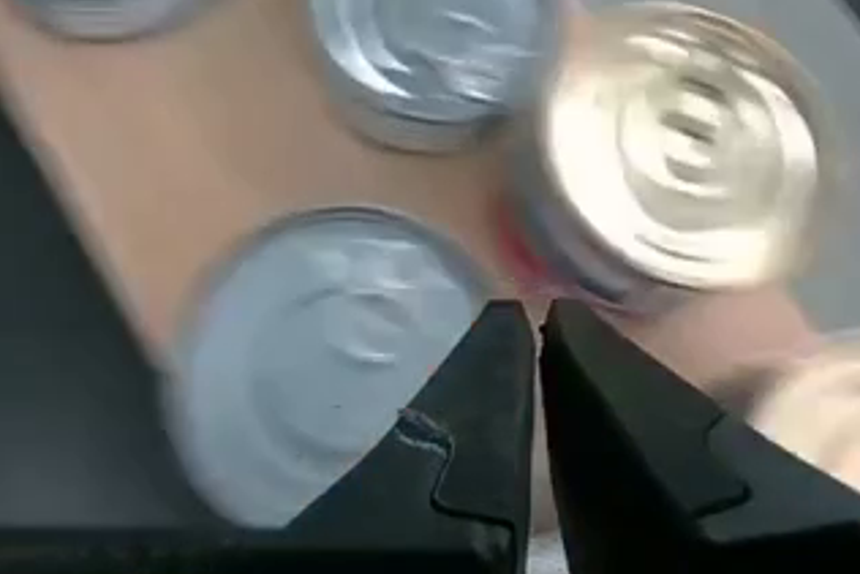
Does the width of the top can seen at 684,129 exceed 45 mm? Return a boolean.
True
